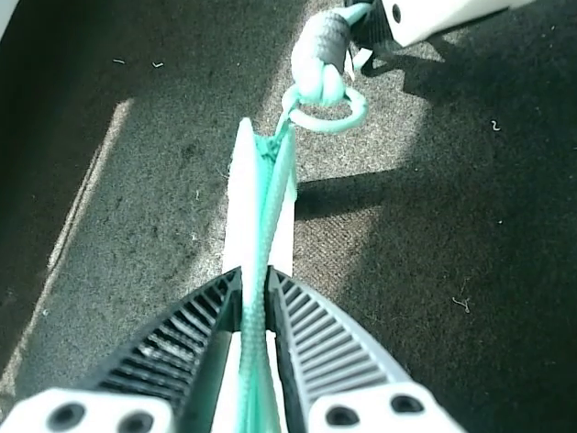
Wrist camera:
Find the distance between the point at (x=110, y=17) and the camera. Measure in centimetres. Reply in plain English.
Depth: 30.7 cm.
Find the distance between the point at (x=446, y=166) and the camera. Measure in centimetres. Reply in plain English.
Depth: 19.7 cm.
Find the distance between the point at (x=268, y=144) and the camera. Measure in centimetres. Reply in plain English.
Depth: 15.4 cm.
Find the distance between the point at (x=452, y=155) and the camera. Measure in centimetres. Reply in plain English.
Depth: 19.6 cm.
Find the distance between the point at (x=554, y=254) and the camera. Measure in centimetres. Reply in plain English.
Depth: 17.4 cm.
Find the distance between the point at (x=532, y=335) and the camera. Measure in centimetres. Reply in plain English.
Depth: 17.2 cm.
